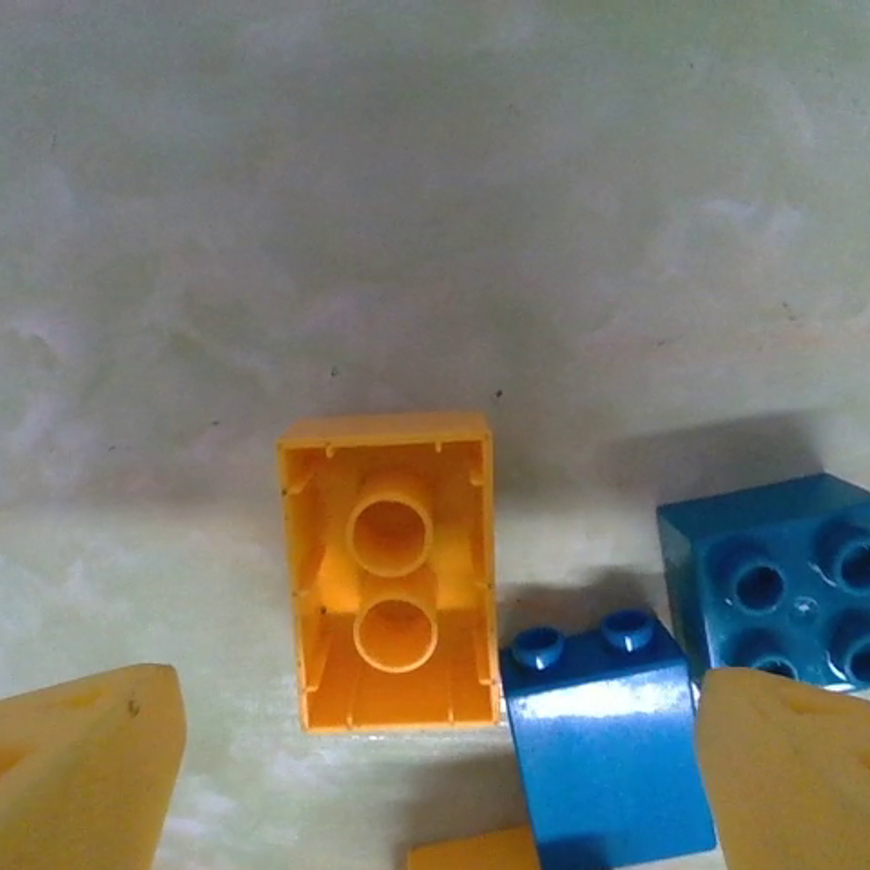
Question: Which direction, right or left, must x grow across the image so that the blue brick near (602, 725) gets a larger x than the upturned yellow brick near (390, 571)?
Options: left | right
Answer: right

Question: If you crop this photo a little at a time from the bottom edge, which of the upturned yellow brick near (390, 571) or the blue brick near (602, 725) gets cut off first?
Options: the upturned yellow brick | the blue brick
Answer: the blue brick

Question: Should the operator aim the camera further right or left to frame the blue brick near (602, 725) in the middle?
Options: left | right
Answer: right

